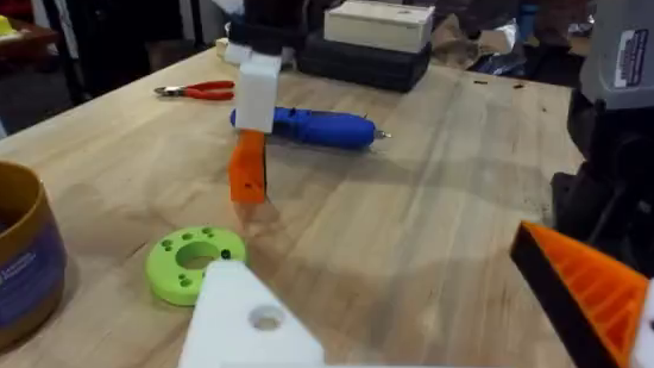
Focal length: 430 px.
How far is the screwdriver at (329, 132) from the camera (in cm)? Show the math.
True size ≈ 4.6 cm
Edge pixels: (328, 146), (332, 112)
Size in the image = sqrt((332 - 328)^2 + (146 - 112)^2) = 34 px
Distance = focal length * true size / size in the image = 430 * 4.6 / 34 = 58.2 cm
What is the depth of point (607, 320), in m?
0.154
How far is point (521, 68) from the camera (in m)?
1.666
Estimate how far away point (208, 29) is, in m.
2.866
